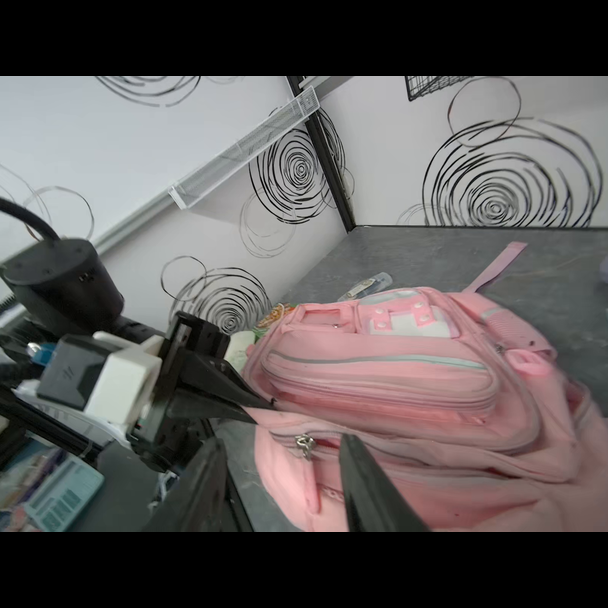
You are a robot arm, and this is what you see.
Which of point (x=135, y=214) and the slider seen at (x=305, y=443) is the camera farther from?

point (x=135, y=214)

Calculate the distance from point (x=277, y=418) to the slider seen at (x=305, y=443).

1.1 in

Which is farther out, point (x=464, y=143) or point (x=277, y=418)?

point (x=464, y=143)

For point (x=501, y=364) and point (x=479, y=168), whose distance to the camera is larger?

point (x=479, y=168)

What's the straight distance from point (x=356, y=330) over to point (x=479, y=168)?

18.9 in

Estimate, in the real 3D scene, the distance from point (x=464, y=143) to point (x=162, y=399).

28.3 in

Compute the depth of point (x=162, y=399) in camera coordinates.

7.3 in

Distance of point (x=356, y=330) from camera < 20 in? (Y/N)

Y

